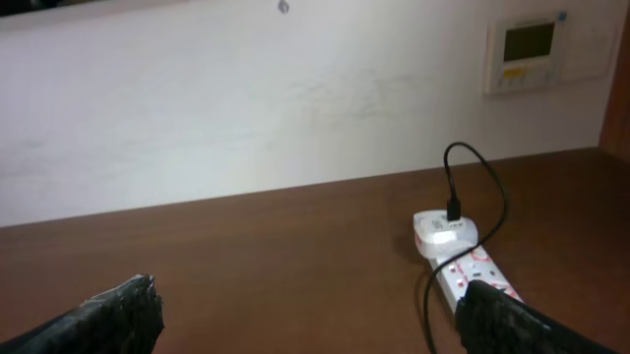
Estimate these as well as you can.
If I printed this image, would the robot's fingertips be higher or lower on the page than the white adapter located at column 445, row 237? lower
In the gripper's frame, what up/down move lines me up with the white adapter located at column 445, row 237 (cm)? 15.0 down
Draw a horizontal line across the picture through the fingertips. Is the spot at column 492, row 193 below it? no
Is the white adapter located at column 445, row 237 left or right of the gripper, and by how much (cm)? 15.5 to the right
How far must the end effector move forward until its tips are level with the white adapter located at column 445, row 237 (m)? 0.240
